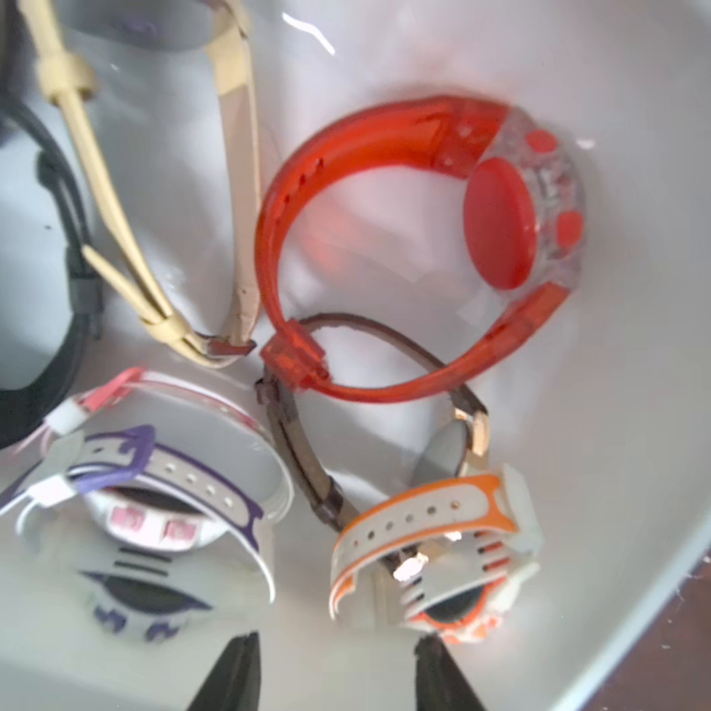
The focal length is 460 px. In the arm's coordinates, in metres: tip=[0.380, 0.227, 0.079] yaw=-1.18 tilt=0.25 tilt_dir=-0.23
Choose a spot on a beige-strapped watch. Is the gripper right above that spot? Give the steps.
Beige-strapped watch: pixel (66, 77)
Spot straight below the gripper: (321, 585)
Gap right in the picture ≈ -0.047 m
Gap up in the picture ≈ 0.105 m
Picture right, in the arm's axes = (cos(yaw), sin(yaw)) = (cos(-1.18), sin(-1.18)) = (0.381, -0.925)
Picture up, in the arm's axes = (-sin(yaw), cos(yaw)) = (0.925, 0.381)
Move = gap right * picture right + gap up * picture up = -0.047 * (0.381, -0.925) + 0.105 * (0.925, 0.381) = (0.079, 0.083) m
Target = tip + move = (0.380, 0.227) + (0.079, 0.083) = (0.459, 0.310) m
Distance to move = sqrt(0.079^2 + 0.083^2) = 0.115 m
Lined up (within 0.02 m)? 0.115 >= 0.02, so no
